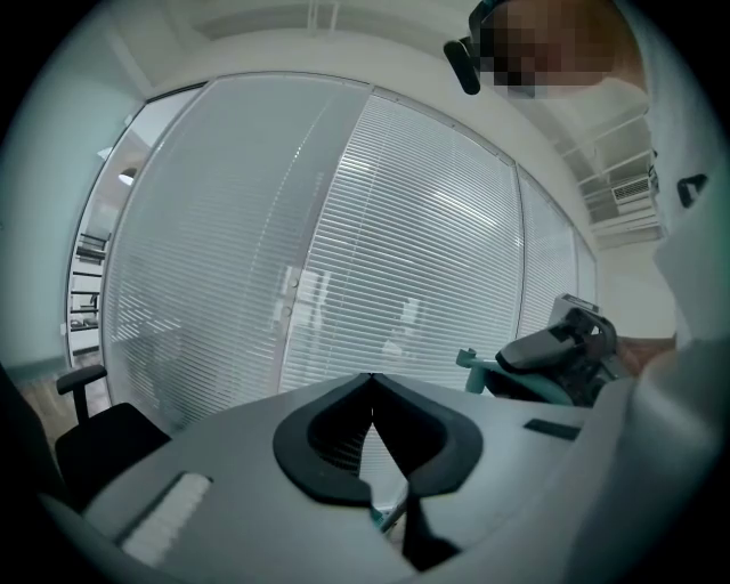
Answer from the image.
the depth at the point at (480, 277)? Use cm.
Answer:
70.7
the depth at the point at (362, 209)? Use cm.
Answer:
61.4
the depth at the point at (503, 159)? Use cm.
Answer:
82.6
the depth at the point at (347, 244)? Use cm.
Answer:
59.7
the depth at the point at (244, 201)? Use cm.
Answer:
52.1
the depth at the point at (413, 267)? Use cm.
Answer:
64.2
